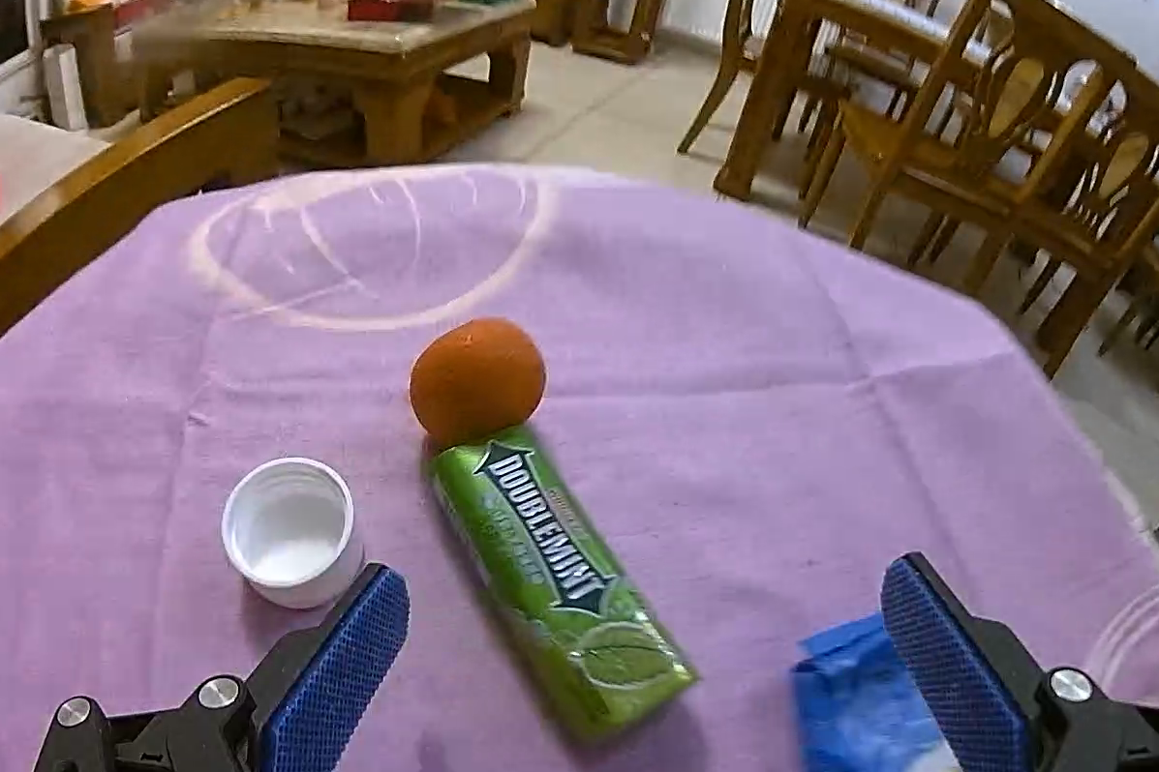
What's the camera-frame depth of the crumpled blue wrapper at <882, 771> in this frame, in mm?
125 millimetres from the camera.
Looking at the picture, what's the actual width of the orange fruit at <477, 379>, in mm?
Probably around 36 millimetres.
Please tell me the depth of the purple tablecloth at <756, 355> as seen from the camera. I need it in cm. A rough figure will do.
The purple tablecloth at <756, 355> sits about 21 centimetres away.
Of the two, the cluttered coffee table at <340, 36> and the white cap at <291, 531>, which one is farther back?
I think the cluttered coffee table.
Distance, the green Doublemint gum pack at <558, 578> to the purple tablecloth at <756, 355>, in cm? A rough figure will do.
roughly 12 centimetres
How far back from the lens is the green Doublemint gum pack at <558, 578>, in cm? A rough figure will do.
Its depth is about 13 centimetres.
